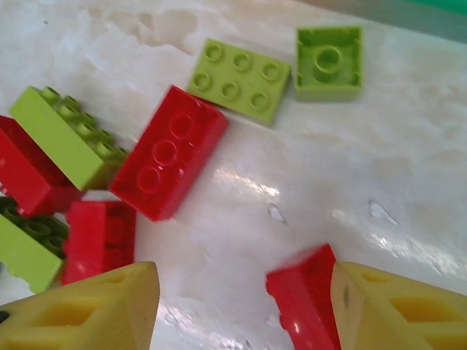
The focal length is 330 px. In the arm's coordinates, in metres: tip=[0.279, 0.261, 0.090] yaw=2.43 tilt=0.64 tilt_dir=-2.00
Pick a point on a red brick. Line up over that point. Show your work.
Red brick: pixel (301, 309)
Spot straight below the gripper: (274, 246)
Gap right in the picture ≈ 0.014 m
Gap up in the picture ≈ -0.022 m
Picture right, in the arm's axes = (cos(yaw), sin(yaw)) = (cos(2.43), sin(2.43)) = (-0.757, 0.653)
Picture up, in the arm's axes = (-sin(yaw), cos(yaw)) = (-0.653, -0.757)
Move = gap right · picture right + gap up · picture up = 0.014 · (-0.757, 0.653) + (-0.022) · (-0.653, -0.757) = (0.004, 0.026) m
New position = tip + move = (0.279, 0.261) + (0.004, 0.026) = (0.283, 0.287) m
Length of the move = √(0.004² + 0.026²) = 0.026 m
Lined up to begin with (within 0.02 m)? 0.026 ≥ 0.02, so no
